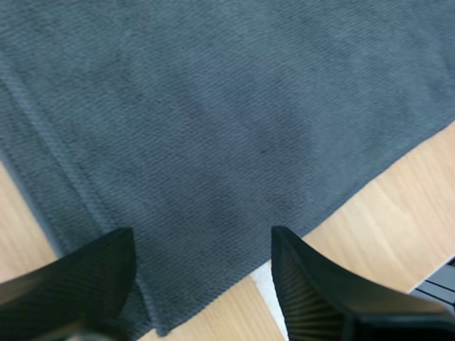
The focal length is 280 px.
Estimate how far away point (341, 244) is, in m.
0.165
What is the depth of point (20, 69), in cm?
11.9
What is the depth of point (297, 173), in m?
0.152
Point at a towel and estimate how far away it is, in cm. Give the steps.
Position in the image: (227, 106)
Edge pixels: (9, 168), (386, 168)
Size in the image = 386 − 9 = 377 px
True size ≈ 19.6 cm
Distance = focal length × true size ÷ size in the image = 280 × 19.6 ÷ 377 = 14.6 cm
